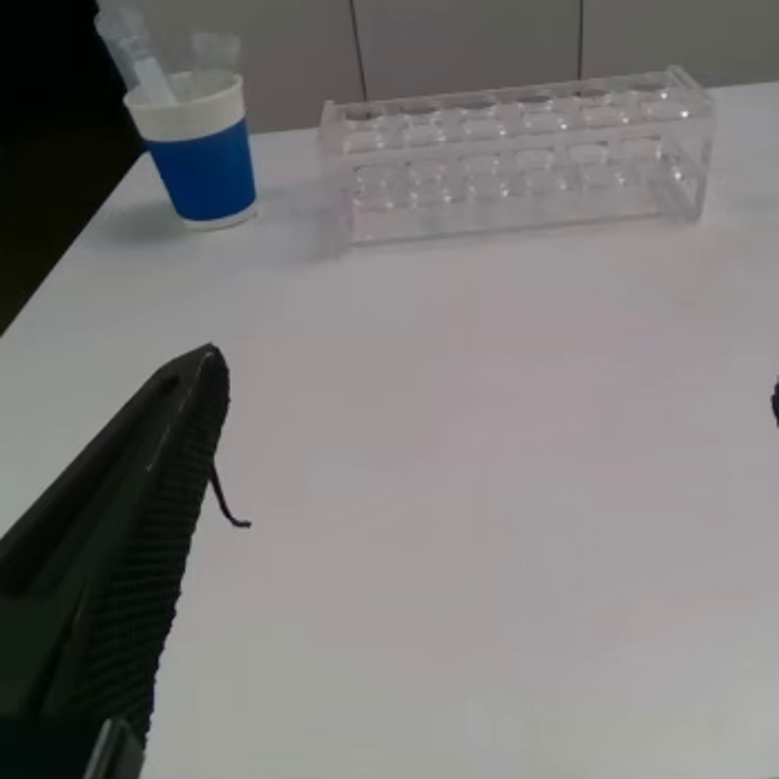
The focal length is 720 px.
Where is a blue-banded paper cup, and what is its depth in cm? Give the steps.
Pixel: (195, 130)
Opposite edges: (181, 74), (201, 229)
Size in the image = sqrt((201 - 181)^2 + (229 - 74)^2) = 156 px
Actual size ≈ 10.2 cm
Distance from the camera = focal length * actual size / size in the image = 720 * 10.2 / 156 = 47.1 cm
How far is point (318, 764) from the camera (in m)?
0.22
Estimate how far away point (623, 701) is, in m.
0.23
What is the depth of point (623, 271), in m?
0.42
